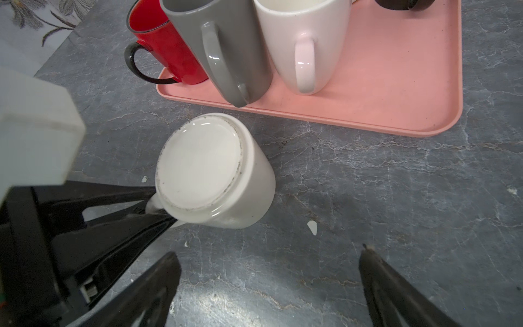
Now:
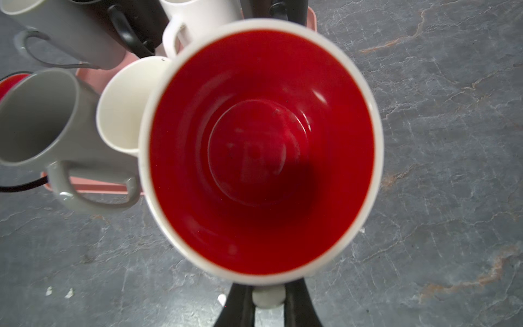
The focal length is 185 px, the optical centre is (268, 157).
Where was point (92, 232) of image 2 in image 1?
hidden
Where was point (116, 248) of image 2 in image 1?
hidden
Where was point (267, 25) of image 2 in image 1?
out of view
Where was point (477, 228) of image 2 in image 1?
out of view
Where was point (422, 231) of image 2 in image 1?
out of view
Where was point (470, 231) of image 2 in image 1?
out of view
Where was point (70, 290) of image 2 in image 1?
hidden
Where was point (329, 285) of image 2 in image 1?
[457, 243]
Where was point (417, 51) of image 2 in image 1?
out of view
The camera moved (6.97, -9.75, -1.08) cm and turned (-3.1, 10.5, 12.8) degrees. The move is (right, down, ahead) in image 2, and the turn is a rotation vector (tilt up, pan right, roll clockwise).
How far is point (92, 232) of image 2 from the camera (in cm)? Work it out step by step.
In image 1: hidden, so can't triangulate
Estimated depth ~ 23.8 cm
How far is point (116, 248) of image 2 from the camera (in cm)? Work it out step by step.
In image 1: hidden, so can't triangulate
Estimated depth ~ 22.7 cm
